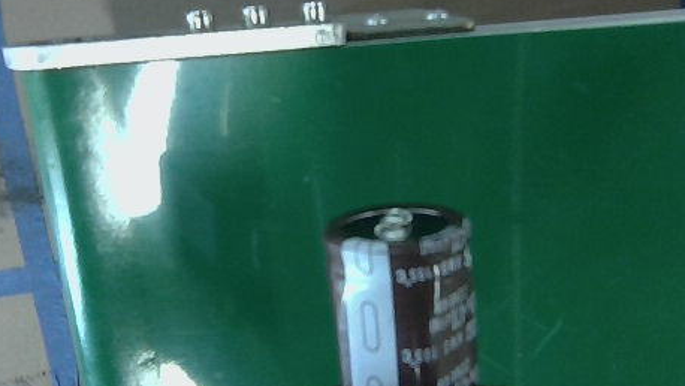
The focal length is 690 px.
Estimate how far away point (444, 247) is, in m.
0.134
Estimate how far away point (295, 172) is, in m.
0.182
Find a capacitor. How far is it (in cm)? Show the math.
Location: (401, 259)
Edge pixels: (340, 348), (474, 338)
Size in pixels = √((474 − 340)² + (348 − 338)²) = 134 px
True size ≈ 2.8 cm
Depth = focal length × true size / size in pixels = 690 × 2.8 / 134 = 14.4 cm
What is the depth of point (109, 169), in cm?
17.6
